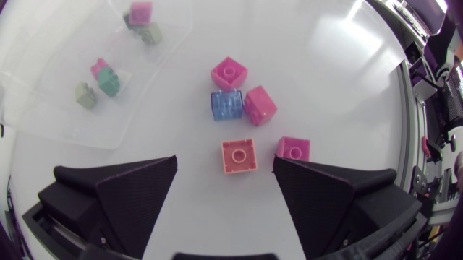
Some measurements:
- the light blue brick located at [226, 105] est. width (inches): 1.2
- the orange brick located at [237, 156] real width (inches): 1.2
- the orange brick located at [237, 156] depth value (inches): 6.1
